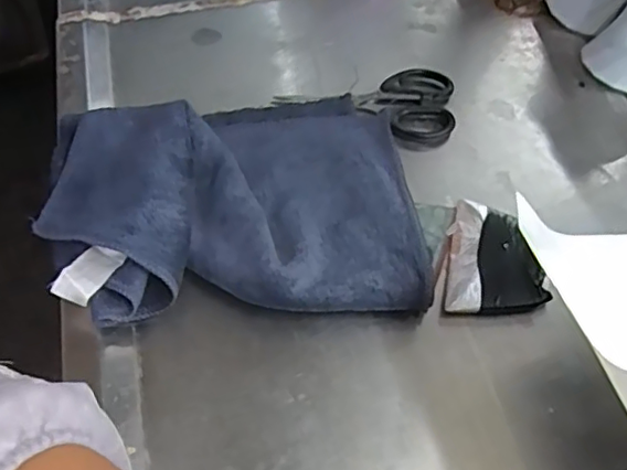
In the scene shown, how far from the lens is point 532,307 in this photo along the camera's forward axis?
39.3 centimetres

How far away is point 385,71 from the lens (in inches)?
20.27

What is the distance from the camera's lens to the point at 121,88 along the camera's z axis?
52.8 cm

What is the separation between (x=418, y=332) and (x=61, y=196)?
0.249m

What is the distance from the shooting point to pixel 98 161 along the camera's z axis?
411 millimetres

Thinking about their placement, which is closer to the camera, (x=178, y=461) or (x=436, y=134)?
(x=178, y=461)

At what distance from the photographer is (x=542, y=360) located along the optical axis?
1.219 ft

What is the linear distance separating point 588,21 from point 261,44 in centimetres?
26.2

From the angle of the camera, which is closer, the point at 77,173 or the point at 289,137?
the point at 77,173

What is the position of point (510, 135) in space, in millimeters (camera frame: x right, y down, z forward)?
(139, -71, 480)

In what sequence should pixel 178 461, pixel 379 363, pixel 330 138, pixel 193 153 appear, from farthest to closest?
1. pixel 330 138
2. pixel 193 153
3. pixel 379 363
4. pixel 178 461

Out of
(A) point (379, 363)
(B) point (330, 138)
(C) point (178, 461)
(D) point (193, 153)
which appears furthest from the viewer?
(B) point (330, 138)

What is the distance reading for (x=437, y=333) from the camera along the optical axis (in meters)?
0.382

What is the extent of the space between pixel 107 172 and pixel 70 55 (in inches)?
6.70

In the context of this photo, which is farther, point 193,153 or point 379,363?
point 193,153

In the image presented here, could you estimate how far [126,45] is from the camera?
1.783ft

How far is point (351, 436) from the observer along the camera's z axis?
1.112 feet

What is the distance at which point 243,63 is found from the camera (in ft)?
1.749

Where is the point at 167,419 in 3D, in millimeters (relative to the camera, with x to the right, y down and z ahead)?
(-81, 102, 335)

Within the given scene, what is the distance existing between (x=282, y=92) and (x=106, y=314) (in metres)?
0.240

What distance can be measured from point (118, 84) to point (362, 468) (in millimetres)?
371

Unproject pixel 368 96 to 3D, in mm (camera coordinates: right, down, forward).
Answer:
(40, -105, 499)

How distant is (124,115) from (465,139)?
0.797 feet
